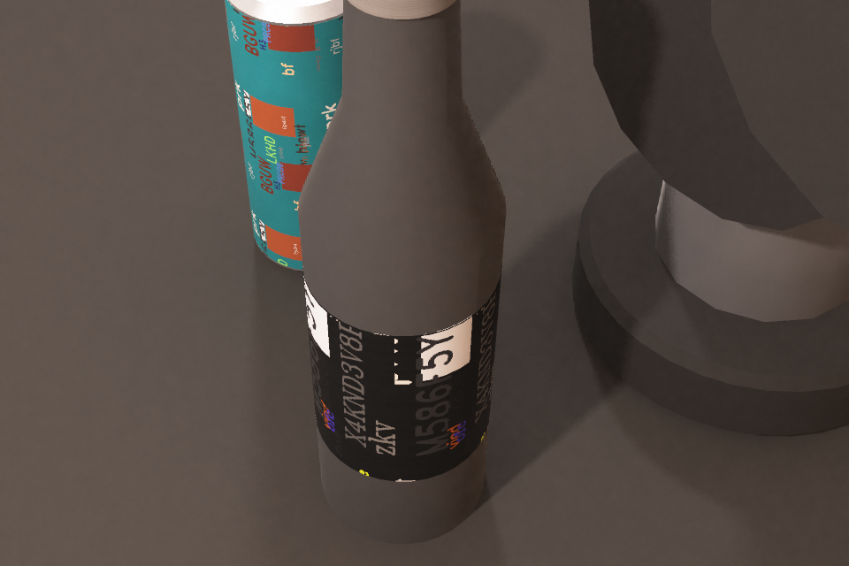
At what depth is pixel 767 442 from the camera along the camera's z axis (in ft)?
1.579

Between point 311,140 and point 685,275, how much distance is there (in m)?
0.150

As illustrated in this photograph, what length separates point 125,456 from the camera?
47.4 centimetres

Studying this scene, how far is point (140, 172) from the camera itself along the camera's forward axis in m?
0.577

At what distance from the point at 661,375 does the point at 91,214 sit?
256mm

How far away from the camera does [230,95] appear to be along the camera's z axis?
61.3 cm

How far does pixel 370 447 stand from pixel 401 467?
1.3cm

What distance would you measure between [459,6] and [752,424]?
9.09 inches

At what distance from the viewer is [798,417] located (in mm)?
471

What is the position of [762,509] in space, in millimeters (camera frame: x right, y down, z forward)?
(122, 82, 461)

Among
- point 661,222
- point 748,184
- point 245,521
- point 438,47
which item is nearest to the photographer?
point 438,47

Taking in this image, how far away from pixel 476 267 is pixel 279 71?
13.8 centimetres

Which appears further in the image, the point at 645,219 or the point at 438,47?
the point at 645,219

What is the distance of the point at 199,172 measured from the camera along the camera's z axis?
57.7 cm

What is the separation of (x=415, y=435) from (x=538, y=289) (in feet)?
0.481

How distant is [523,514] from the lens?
1.506ft

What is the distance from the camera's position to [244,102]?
1.566ft

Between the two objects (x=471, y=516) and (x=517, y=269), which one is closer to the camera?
(x=471, y=516)

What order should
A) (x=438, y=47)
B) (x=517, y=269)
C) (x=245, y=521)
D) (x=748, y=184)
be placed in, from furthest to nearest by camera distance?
(x=517, y=269) > (x=245, y=521) > (x=748, y=184) > (x=438, y=47)

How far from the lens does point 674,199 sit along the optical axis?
1.550 ft

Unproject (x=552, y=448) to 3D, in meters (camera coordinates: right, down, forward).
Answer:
(0.048, 0.062, 0.478)

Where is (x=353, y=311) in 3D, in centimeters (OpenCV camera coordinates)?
(-2.0, 0.8, 36.2)
